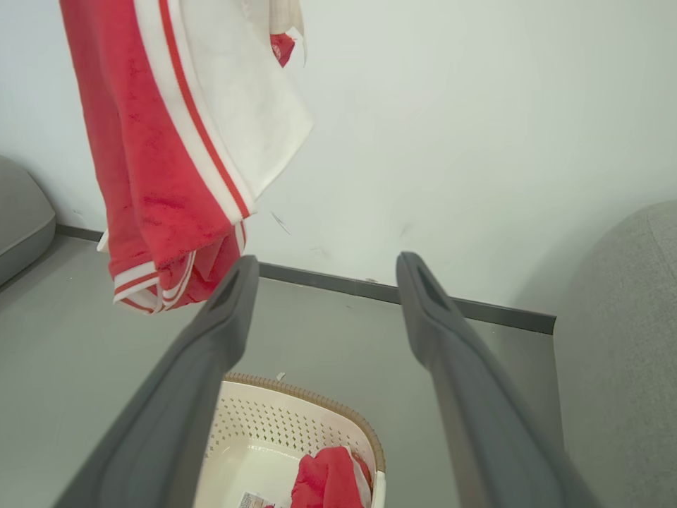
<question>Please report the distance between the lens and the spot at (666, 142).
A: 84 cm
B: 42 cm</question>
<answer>B</answer>
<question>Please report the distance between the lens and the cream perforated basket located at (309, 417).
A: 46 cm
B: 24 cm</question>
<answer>A</answer>
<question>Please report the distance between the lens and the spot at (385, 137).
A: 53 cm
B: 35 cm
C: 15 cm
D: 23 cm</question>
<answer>A</answer>
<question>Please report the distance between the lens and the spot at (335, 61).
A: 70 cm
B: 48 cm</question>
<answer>B</answer>
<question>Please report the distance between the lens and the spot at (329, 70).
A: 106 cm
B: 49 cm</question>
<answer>B</answer>
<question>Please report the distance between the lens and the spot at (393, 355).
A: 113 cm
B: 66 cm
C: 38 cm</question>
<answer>B</answer>
